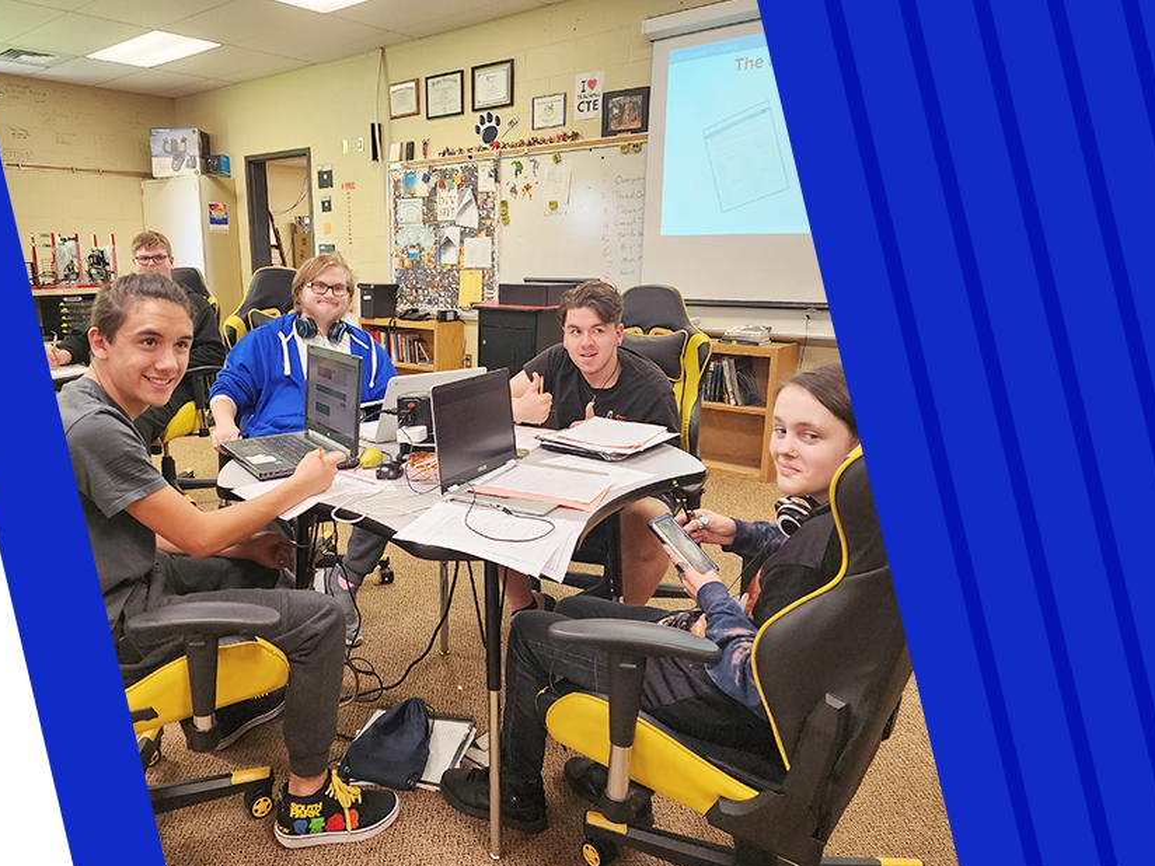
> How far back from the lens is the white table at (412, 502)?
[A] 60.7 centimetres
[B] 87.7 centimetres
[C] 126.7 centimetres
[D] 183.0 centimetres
D
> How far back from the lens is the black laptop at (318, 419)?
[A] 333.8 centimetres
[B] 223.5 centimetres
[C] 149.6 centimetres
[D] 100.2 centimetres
B
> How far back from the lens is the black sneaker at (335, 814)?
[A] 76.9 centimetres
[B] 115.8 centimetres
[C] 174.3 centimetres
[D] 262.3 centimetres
C
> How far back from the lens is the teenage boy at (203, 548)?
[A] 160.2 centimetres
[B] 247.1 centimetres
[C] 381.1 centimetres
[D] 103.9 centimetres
A
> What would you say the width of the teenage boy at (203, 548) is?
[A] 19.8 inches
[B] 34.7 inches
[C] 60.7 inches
A
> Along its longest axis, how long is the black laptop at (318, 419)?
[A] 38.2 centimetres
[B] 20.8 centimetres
A
